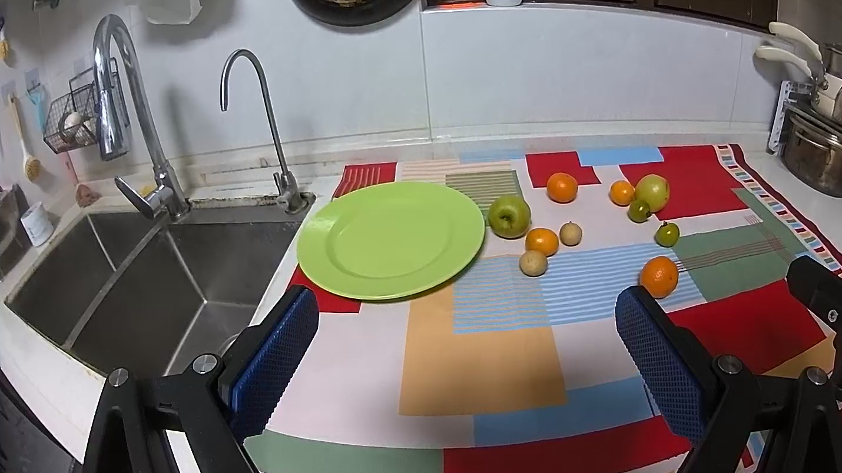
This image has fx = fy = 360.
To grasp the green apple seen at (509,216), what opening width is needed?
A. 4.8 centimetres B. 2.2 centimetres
A

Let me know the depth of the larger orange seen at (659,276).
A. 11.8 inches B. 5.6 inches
A

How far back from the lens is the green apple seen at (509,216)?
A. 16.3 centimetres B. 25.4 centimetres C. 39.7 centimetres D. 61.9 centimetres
C

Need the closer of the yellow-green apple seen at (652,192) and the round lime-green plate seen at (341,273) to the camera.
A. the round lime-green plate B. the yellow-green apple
A

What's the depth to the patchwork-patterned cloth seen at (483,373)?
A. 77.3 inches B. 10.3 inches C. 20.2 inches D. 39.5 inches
B

